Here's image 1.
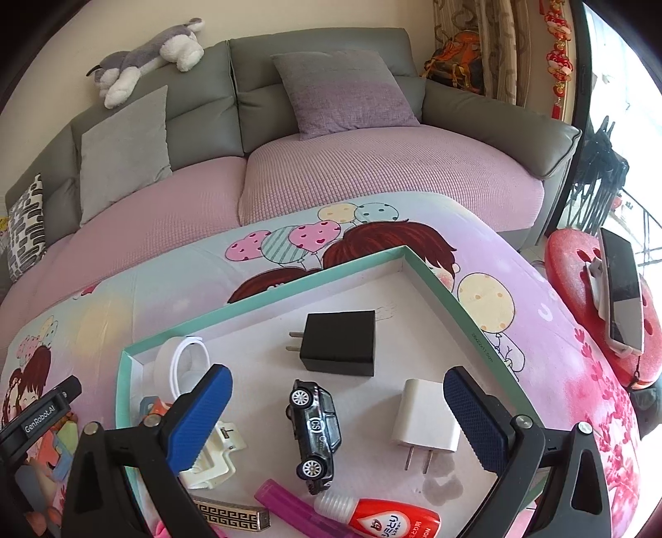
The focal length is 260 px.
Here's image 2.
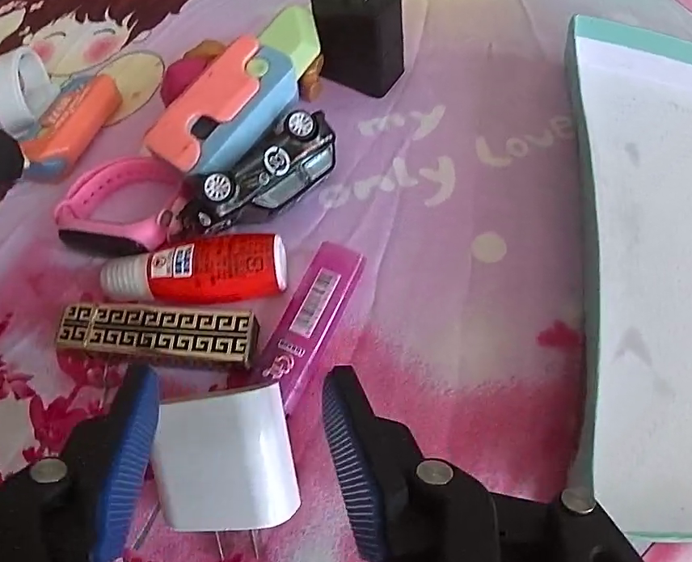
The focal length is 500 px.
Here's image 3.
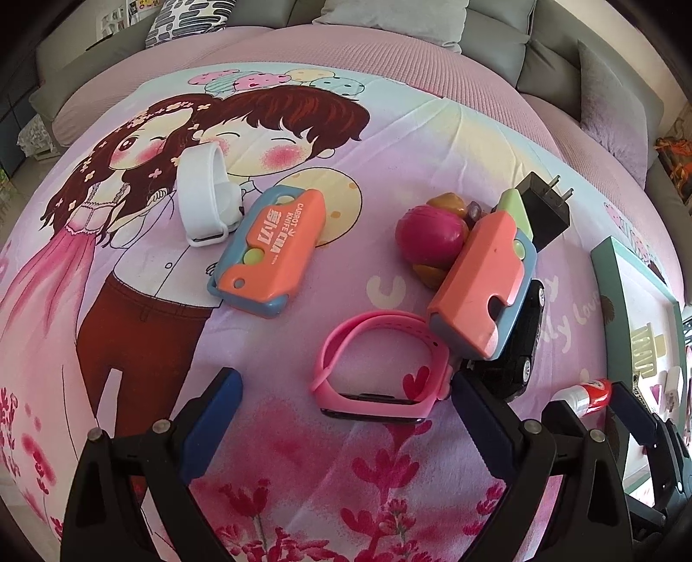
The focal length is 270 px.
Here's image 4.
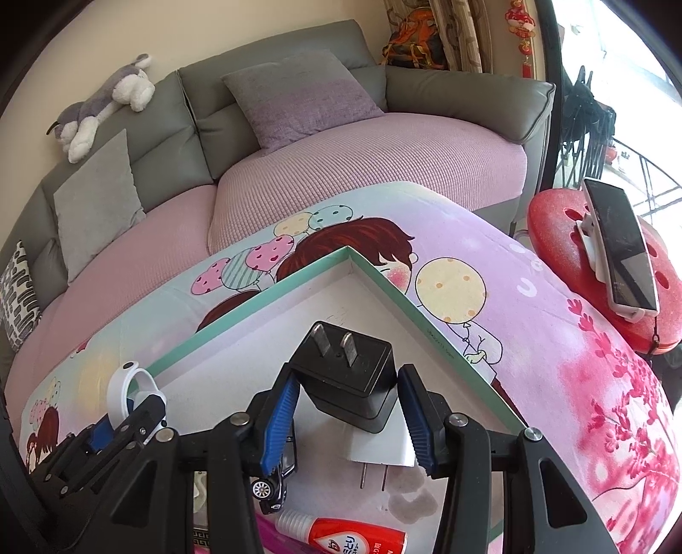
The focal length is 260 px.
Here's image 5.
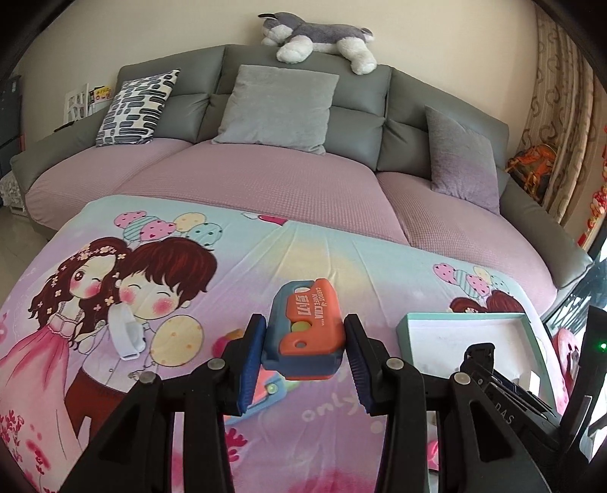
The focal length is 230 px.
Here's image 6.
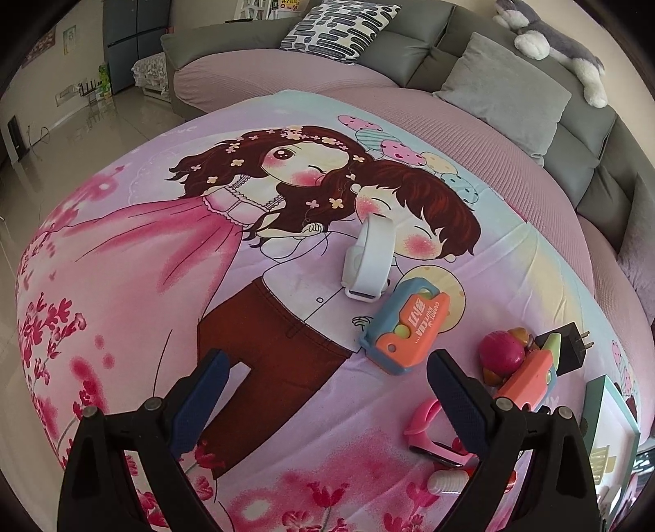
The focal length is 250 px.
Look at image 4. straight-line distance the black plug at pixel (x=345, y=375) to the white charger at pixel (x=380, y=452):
6 cm.
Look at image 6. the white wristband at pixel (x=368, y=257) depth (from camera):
15 cm.
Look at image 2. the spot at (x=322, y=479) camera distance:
16 cm.
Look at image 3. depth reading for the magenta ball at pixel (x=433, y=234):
12 cm.
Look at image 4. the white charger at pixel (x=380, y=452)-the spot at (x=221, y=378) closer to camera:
The white charger at pixel (x=380, y=452).
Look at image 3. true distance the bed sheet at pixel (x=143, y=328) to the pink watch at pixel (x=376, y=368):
12 cm.
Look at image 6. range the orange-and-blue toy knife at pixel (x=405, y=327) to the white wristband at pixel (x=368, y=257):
5 cm.
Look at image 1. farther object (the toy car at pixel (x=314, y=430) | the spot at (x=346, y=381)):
The spot at (x=346, y=381).
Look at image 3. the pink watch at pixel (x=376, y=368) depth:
12 cm.
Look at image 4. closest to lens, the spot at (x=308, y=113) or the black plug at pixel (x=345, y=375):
The black plug at pixel (x=345, y=375).
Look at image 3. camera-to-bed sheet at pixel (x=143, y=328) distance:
11 cm.
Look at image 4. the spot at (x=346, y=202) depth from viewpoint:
34 cm.
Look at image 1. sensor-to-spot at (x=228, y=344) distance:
20 cm.
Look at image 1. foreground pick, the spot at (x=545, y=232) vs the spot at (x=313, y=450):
The spot at (x=313, y=450).
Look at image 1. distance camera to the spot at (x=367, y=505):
11 cm.
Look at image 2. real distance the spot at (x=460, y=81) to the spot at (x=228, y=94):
12 cm.
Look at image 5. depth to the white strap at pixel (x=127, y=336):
17 cm.
